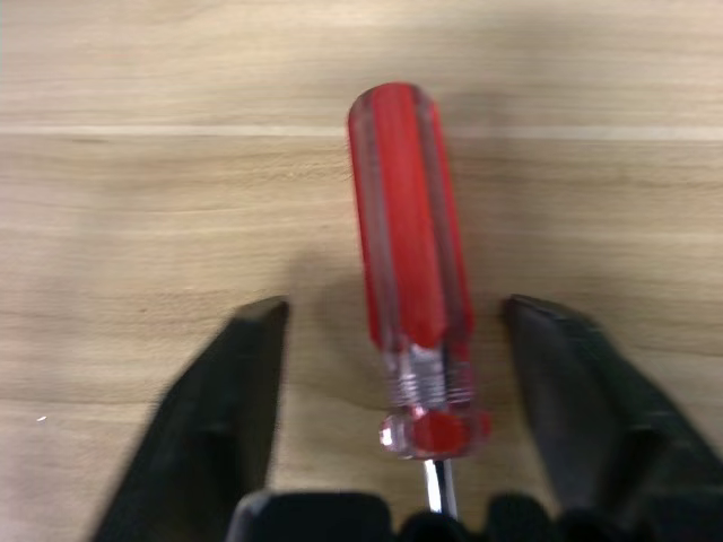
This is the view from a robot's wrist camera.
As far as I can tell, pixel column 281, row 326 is 10.2cm from the camera.
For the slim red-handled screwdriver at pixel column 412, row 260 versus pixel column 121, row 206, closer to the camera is the slim red-handled screwdriver at pixel column 412, row 260.
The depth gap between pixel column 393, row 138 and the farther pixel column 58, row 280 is 2.5cm.
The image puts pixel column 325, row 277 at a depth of 11.7cm.
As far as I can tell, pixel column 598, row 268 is 11.1cm from the camera.
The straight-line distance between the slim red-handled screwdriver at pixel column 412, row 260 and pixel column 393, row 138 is 2.9cm.
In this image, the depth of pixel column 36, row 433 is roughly 11.5cm.
